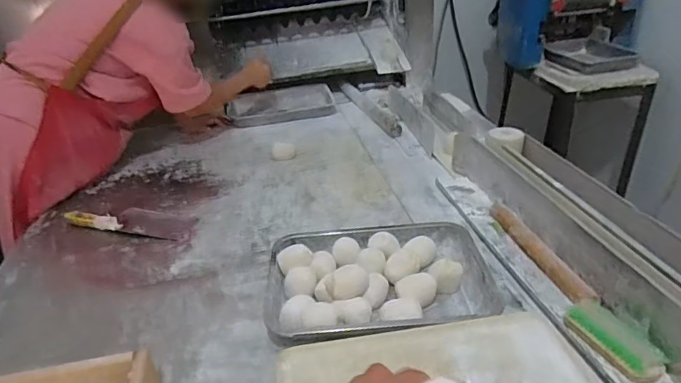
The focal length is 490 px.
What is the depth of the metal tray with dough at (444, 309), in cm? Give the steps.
Opposite edges: (262, 312), (494, 277)
Physical size ~ 39.3 cm
Size in pixels = sqrt((494 - 262)**2 + (312 - 277)**2) = 235 px
Depth = focal length * physical size / size in pixels = 490 * 39.3 / 235 = 81.9 cm
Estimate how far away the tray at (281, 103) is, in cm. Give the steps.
Opposite edges: (226, 113), (334, 98)
Physical size ~ 37.3 cm
Size in pixels = sqrt((334 - 226)**2 + (113 - 98)**2) = 109 px
Depth = focal length * physical size / size in pixels = 490 * 37.3 / 109 = 167.7 cm
